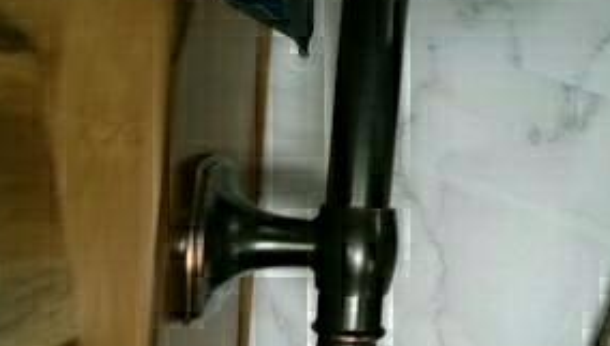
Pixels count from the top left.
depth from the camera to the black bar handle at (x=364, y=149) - 207 mm.
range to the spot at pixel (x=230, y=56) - 224 mm.
